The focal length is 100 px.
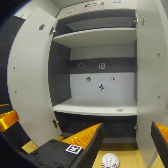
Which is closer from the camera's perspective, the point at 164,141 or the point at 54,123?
the point at 164,141

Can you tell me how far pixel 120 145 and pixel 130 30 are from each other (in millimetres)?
760

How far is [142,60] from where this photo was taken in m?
0.261

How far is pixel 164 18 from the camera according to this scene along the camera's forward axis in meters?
0.088

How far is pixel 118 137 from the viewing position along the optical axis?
1.389 feet

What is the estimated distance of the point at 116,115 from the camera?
392mm

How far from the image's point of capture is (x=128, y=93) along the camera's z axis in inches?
24.25

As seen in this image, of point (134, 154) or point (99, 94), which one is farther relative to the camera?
point (99, 94)

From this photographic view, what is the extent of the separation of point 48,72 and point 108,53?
432 mm

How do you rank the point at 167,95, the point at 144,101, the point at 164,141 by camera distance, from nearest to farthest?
the point at 164,141 < the point at 167,95 < the point at 144,101

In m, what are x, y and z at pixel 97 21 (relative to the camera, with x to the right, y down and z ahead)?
(0.033, -0.474, 0.519)

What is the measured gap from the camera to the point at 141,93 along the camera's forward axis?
276 millimetres

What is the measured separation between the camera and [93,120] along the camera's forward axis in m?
0.685

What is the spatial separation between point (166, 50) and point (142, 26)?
0.677ft

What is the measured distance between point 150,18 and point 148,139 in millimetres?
390

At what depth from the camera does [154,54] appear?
15.3 centimetres

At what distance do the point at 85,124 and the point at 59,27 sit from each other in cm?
75.8

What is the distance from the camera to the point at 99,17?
1.517 feet

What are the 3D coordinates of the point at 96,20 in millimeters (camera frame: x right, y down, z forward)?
(24, -471, 500)

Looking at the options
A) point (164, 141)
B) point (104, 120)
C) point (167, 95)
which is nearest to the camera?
point (164, 141)

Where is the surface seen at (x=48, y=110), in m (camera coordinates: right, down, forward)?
(-0.215, 0.154, 0.486)

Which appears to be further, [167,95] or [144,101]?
[144,101]

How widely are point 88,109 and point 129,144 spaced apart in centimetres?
37.7
